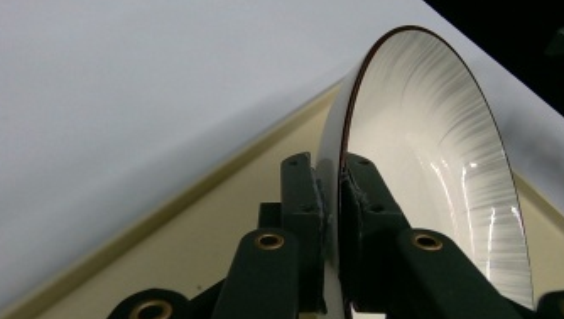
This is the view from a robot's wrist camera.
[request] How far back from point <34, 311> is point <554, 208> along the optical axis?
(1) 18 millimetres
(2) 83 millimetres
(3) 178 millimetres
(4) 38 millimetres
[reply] (3) 178 millimetres
